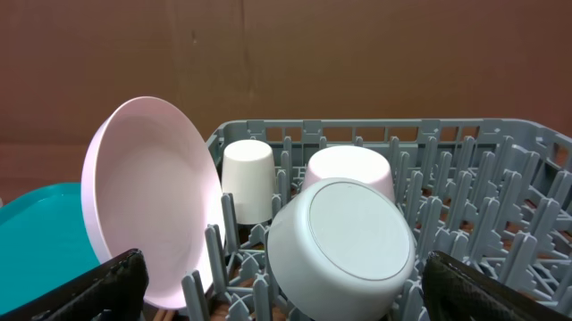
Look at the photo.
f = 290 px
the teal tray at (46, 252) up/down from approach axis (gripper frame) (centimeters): 18.5 down
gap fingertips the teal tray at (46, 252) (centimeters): 40.5
